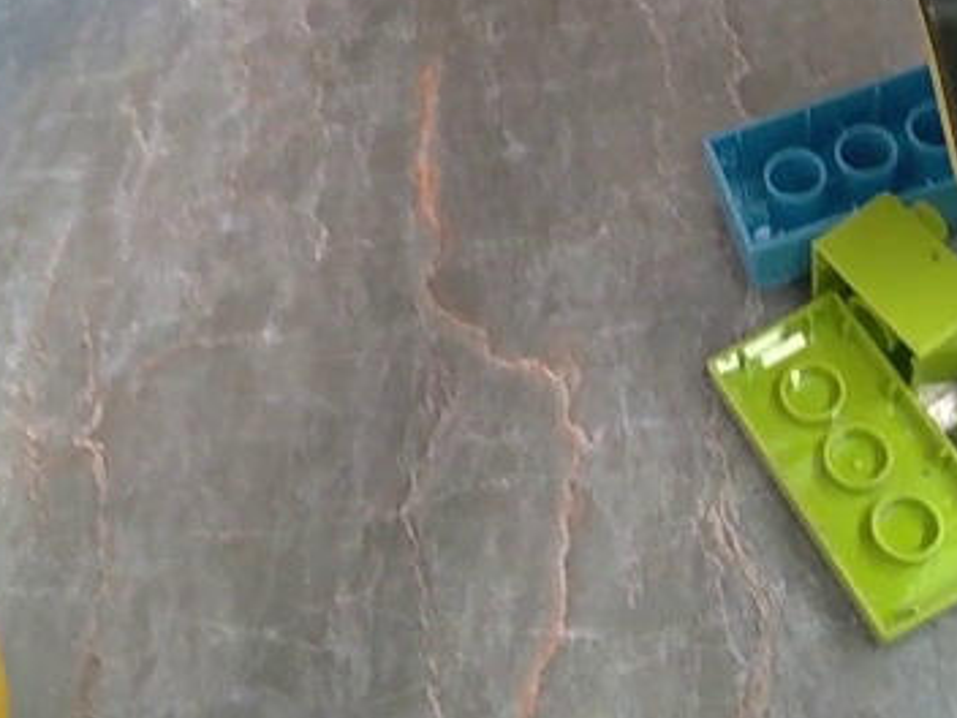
Q1. How far off is the lime green lego at 893,504 from whoever took this picture? Use cm.
A1. 20.5 cm

Q2. Where is the lime green lego at 893,504 left-right relative to the gripper fingers, and how far? Use cm.
A2. right: 7.0 cm

